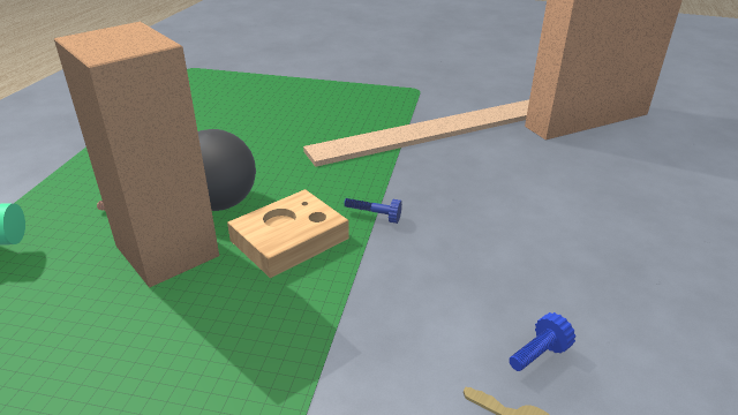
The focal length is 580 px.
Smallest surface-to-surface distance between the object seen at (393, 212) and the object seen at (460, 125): 8 cm
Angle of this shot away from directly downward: 55°
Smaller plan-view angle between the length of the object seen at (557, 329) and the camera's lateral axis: 40°
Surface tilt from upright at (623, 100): 0°
